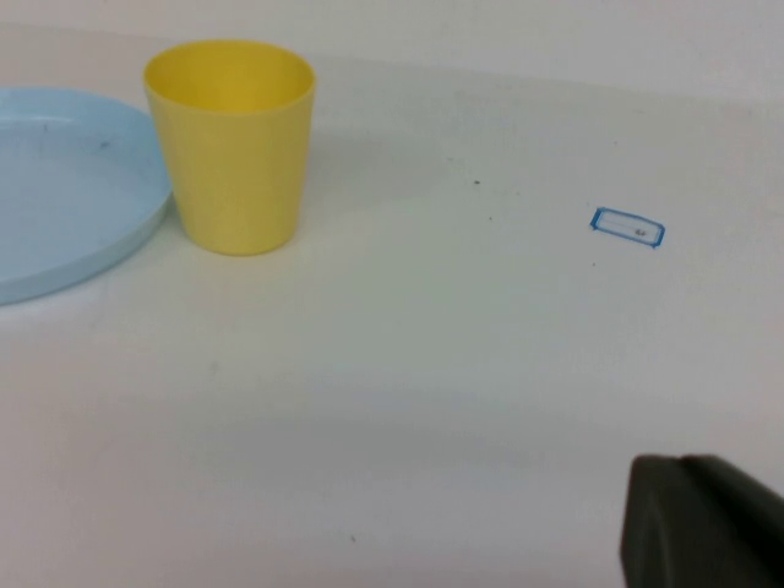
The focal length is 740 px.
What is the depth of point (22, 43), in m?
0.532
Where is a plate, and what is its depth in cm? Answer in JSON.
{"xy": [67, 197], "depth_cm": 40.1}
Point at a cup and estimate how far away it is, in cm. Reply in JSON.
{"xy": [230, 146], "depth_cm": 32.5}
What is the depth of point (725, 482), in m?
0.101
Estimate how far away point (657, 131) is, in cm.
50.1
